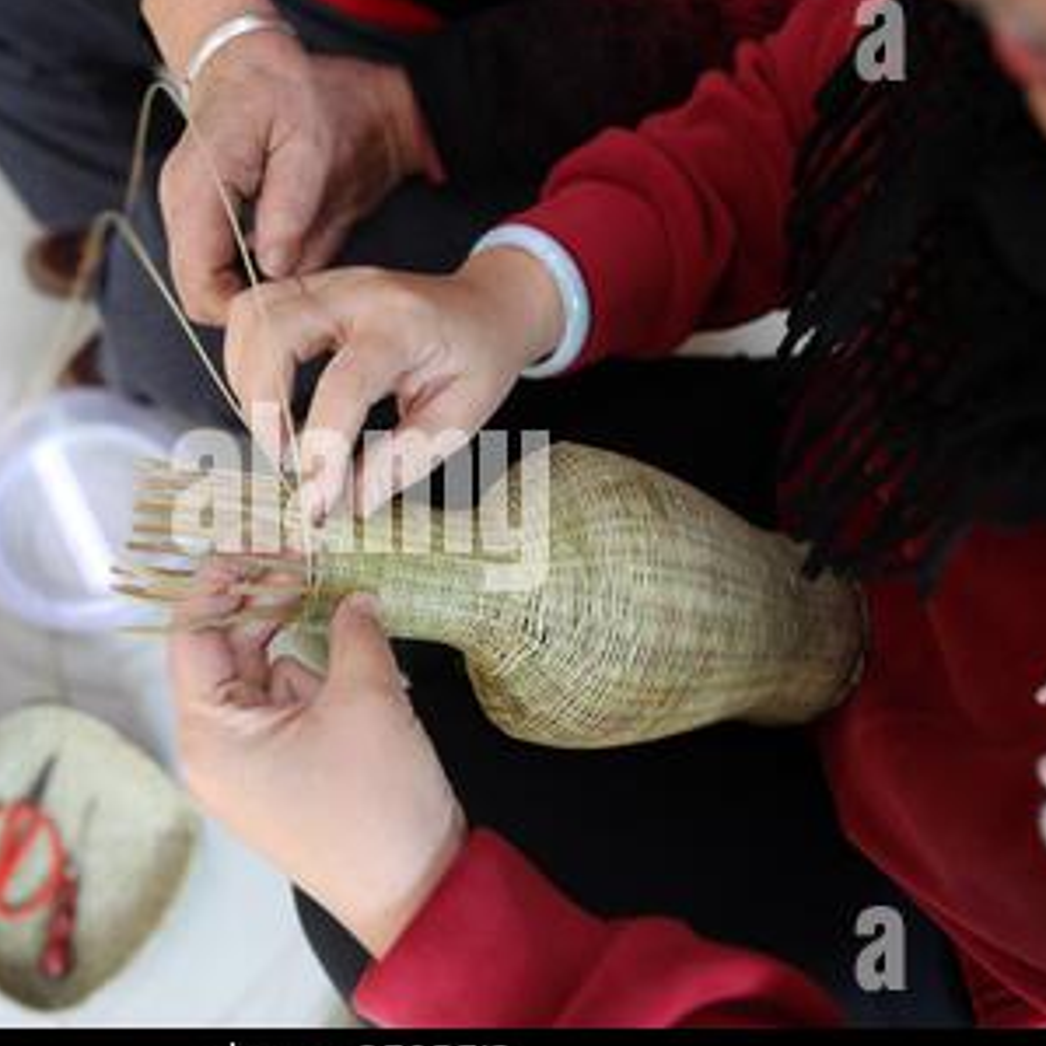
Prompt: The small woven bamboo basket at [547, 592] width?
(A) 4.5 inches
(B) 2.2 inches
(C) 1.1 inches
Response: A

Prompt: What's the physical length of the small woven bamboo basket at [547, 592]?
(A) 11.1 inches
(B) 74.5 inches
(C) 20.9 inches
(D) 39.5 inches
Response: A

Prompt: Which is farther away in this picture, the red-handled scissors at [8, 855] or the small woven bamboo basket at [547, 592]?
(A) the small woven bamboo basket
(B) the red-handled scissors
Response: B

